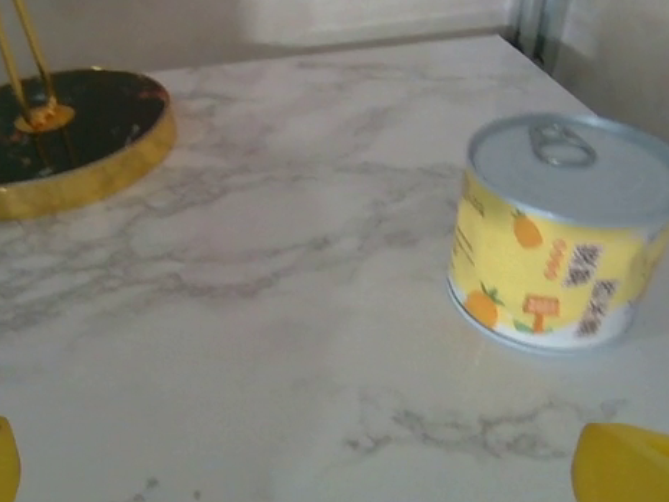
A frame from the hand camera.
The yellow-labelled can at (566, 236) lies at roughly 185 millimeters from the camera.
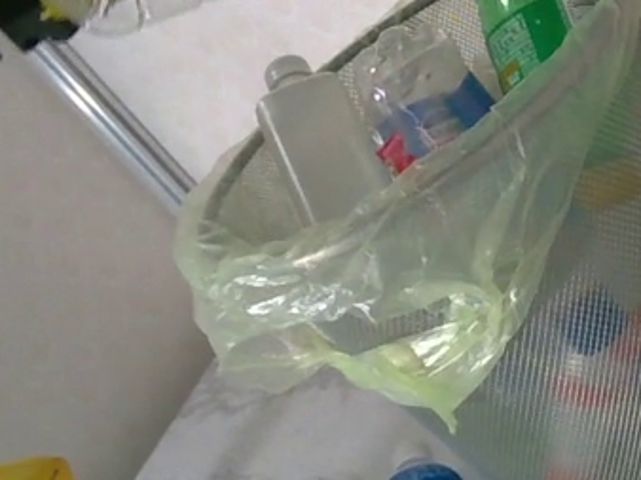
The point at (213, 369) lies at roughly 955 millimeters from the camera.
